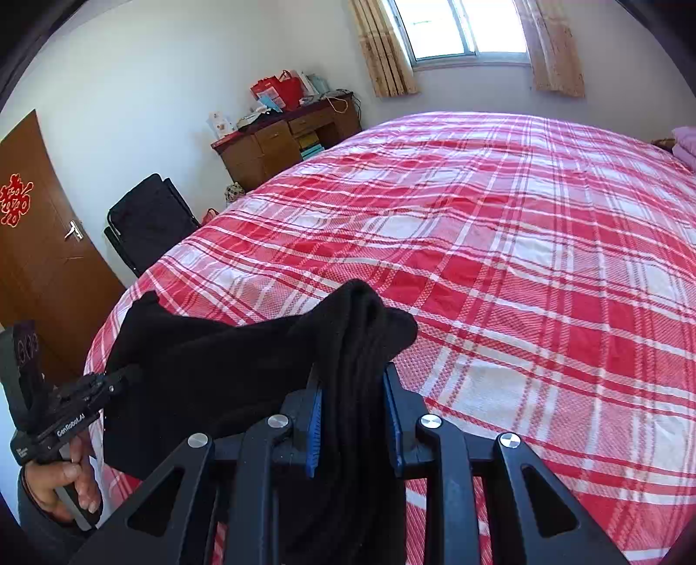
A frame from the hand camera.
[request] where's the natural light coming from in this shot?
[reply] the window at the top
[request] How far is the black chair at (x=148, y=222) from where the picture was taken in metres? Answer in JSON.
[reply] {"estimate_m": 1.413}
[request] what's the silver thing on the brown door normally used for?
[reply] opening the door
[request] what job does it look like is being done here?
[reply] Someone is using hand-held grippers to handle or fold a black piece of fabric over a bed.
